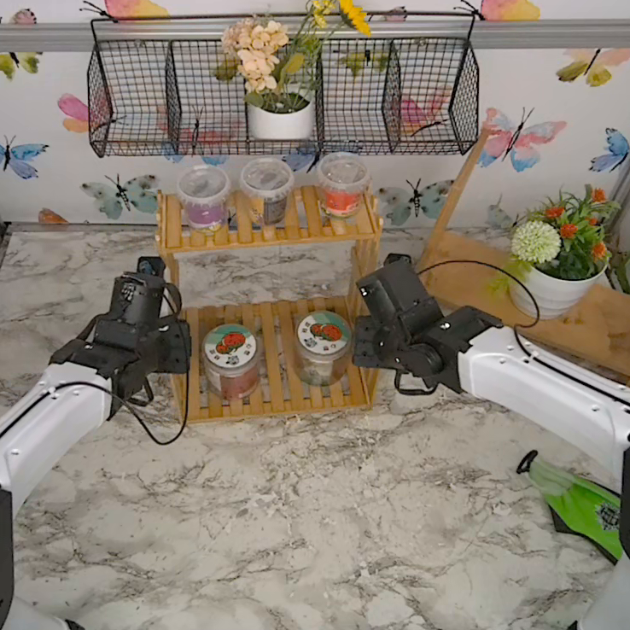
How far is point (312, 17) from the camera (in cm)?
85.5
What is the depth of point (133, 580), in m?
0.835
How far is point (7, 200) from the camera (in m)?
1.224
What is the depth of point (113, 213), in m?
1.247
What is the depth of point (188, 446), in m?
0.956
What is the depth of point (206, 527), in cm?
87.8
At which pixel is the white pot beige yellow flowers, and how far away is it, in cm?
(276, 61), 83.8 cm
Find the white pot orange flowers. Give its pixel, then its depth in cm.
(559, 258), 91.4 cm
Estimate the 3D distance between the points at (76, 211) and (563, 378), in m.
0.963
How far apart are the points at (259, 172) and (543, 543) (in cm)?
62.4
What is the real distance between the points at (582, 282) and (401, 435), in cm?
34.1
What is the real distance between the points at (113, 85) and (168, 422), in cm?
52.7
